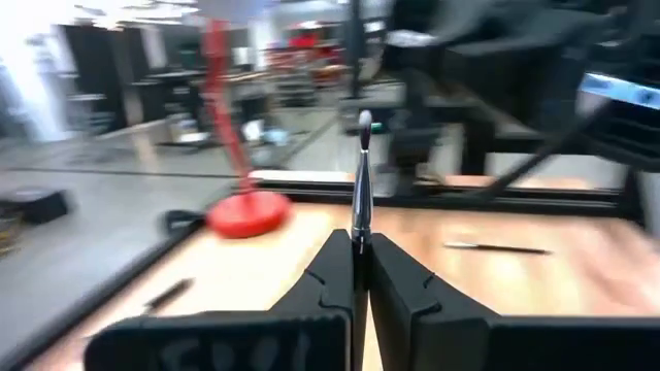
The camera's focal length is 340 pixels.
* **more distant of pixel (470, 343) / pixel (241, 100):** pixel (241, 100)
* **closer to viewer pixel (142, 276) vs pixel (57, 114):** pixel (142, 276)
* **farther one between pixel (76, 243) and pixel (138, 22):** pixel (138, 22)
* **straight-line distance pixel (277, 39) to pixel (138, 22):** 1.7 meters
